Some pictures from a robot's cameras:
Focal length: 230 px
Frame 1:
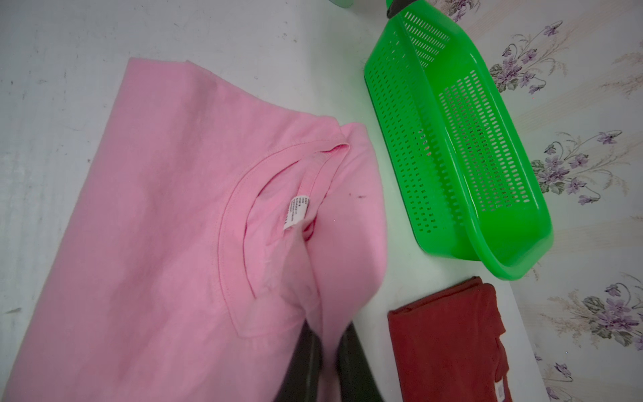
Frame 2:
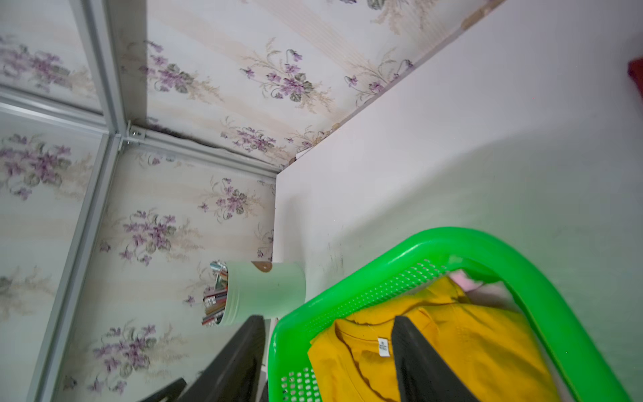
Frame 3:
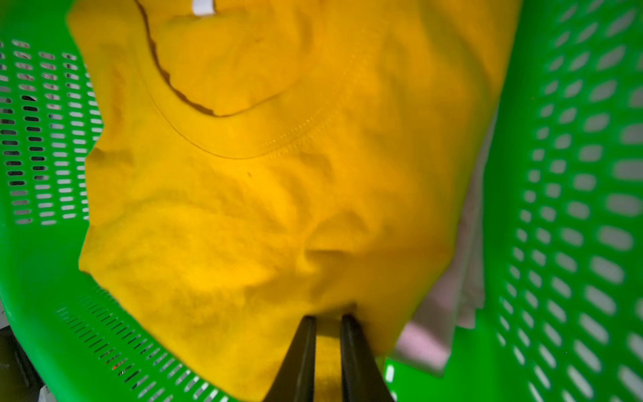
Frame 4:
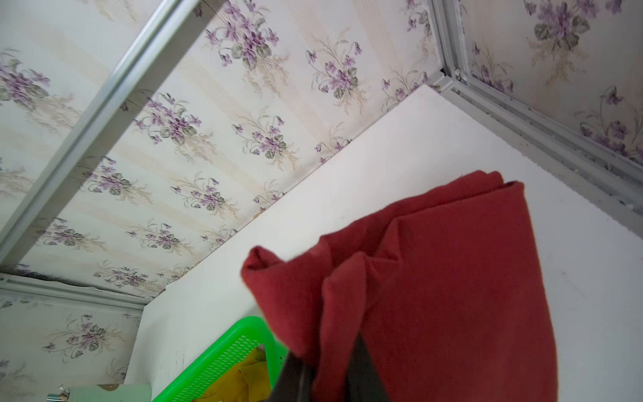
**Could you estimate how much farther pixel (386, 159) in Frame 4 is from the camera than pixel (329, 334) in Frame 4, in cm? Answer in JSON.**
{"value_cm": 40.2}

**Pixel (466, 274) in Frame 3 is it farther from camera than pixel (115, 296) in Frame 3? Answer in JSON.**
{"value": false}

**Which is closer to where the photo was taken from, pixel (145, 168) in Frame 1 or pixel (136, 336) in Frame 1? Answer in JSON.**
{"value": "pixel (136, 336) in Frame 1"}

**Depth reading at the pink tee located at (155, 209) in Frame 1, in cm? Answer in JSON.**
{"value_cm": 16.0}

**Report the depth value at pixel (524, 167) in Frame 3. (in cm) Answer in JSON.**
{"value_cm": 9.8}

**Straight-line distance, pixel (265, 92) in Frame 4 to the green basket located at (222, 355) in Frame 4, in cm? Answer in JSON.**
{"value_cm": 48.0}

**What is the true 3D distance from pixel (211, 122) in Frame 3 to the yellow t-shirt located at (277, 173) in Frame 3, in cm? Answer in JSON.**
{"value_cm": 4.4}

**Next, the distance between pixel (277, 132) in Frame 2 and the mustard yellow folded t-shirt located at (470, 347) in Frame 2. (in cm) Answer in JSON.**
{"value_cm": 51.8}

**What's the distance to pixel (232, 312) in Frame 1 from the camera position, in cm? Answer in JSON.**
{"value_cm": 16.1}

